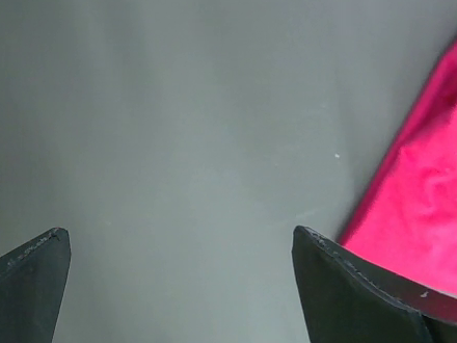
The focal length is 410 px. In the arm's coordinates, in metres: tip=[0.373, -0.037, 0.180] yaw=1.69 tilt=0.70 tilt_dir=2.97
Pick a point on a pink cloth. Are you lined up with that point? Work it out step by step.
Pink cloth: pixel (426, 221)
Where the gripper would land if it went straight down: (132, 168)
Gap right in the picture ~ 0.253 m
Gap up in the picture ~ -0.056 m
Picture right, in the arm's axes = (cos(yaw), sin(yaw)) = (cos(1.69), sin(1.69)) = (-0.119, 0.993)
Picture up, in the arm's axes = (-sin(yaw), cos(yaw)) = (-0.993, -0.119)
Move = gap right * picture right + gap up * picture up = 0.253 * (-0.119, 0.993) + (-0.056) * (-0.993, -0.119) = (0.026, 0.258) m
New position = tip + move = (0.373, -0.037) + (0.026, 0.258) = (0.399, 0.221) m
Distance to move = sqrt(0.026**2 + 0.258**2) = 0.259 m
Lined up (within 0.02 m)? 0.259 >= 0.02, so no
